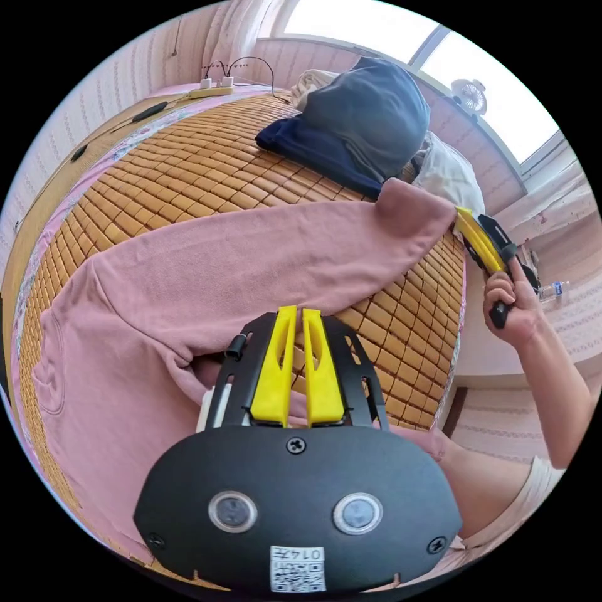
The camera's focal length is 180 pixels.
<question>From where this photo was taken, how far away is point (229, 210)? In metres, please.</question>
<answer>I'd estimate 0.205 m.</answer>
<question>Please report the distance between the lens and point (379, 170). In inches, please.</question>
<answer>Around 9.8 in.</answer>
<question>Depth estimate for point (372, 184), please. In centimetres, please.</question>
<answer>24.9 cm or so.</answer>
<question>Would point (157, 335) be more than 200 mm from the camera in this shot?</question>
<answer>No</answer>
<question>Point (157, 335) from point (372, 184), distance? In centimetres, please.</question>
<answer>Around 37.0 cm, point to point.</answer>
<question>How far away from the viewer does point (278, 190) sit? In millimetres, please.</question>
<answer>It's about 229 mm away.</answer>
